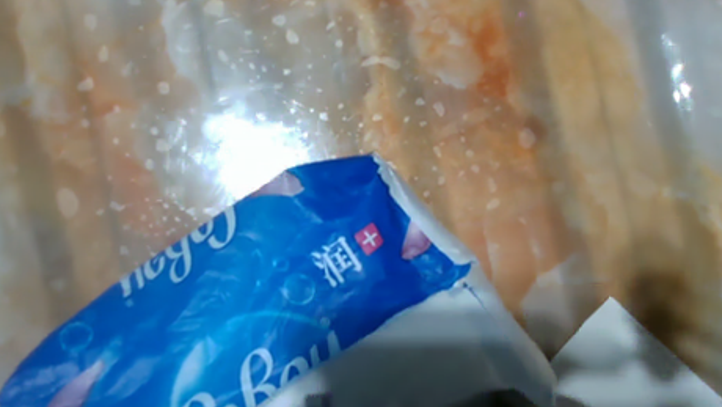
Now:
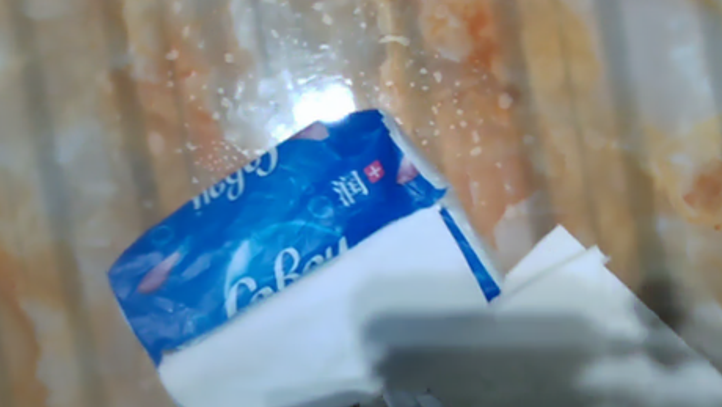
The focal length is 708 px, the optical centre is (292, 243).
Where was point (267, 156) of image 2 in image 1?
[222, 219]
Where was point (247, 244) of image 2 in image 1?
[200, 345]
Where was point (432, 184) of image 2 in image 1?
[450, 258]
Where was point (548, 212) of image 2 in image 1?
[589, 281]
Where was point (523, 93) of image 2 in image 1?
[548, 128]
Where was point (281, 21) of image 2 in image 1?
[232, 39]
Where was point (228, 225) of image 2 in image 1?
[172, 319]
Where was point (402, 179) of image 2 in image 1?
[410, 253]
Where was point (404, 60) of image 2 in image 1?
[394, 88]
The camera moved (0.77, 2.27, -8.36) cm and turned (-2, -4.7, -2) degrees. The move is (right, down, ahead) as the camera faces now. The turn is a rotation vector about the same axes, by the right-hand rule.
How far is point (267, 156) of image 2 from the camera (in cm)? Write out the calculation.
Same point in image 1: (222, 219)
Lens distortion: small
With the camera's turn undone = (222, 219) rotated by (2, 4.7, 2) degrees = (282, 193)
Disparity in y = 193 - 156 = 37 px
Pixels from centre = 193 - 243 = -50 px
Depth = (focal length * move down - pixels from centre * move ahead) / disparity = (708 * 2.27 - (-50) * (-8.36)) / 37 = (1607.16 - 418) / 37 = 1189.16 / 37 = 32.1 cm
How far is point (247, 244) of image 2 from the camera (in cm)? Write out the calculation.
Same point in image 1: (200, 345)
Lens distortion: small
With the camera's turn undone = (200, 345) rotated by (2, 4.7, 2) degrees = (256, 317)
Disparity in y = 317 - 244 = 73 px
Pixels from centre = 317 - 243 = 74 px
Depth = (focal length * move down - pixels from centre * move ahead) / disparity = (708 * 2.27 - 74 * (-8.36)) / 73 = (1607.16 - (-618.64)) / 73 = 2225.8 / 73 = 30.5 cm
